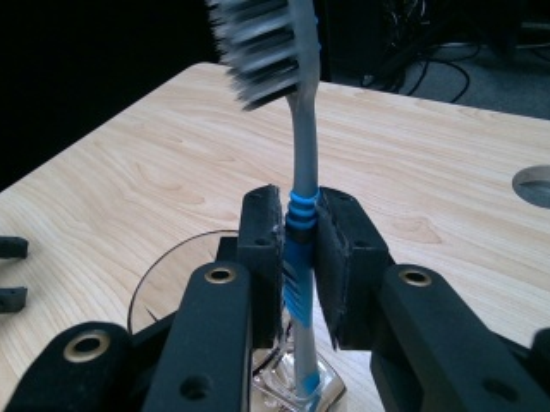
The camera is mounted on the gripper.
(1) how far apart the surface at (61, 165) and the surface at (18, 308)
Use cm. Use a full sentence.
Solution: The actual distance between the surface at (61, 165) and the surface at (18, 308) is close to 23.8 cm.
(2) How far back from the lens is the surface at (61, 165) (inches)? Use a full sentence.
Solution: In camera coordinates, the surface at (61, 165) has a depth of 19.6 in.
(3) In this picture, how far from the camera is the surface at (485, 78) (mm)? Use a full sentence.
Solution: The surface at (485, 78) appears at a camera distance of 1532 mm.
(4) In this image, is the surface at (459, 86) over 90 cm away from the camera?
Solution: yes
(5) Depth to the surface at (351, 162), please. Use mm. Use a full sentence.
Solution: Measured from the camera, the surface at (351, 162) is 365 mm away.
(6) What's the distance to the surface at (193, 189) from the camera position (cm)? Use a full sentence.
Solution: The surface at (193, 189) appears at a camera distance of 39.3 cm.
